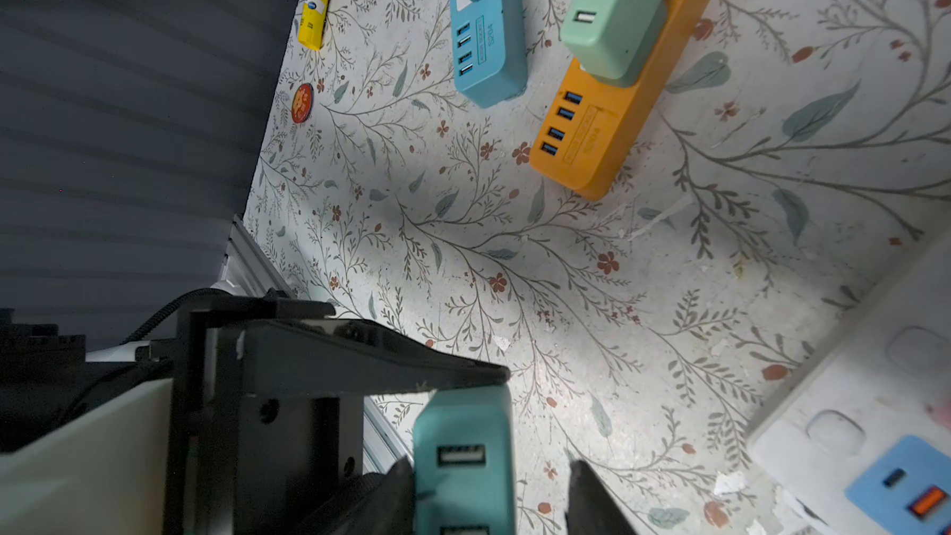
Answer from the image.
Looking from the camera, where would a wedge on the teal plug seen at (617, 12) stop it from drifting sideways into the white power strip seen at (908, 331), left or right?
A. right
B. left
A

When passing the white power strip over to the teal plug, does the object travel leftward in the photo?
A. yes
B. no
A

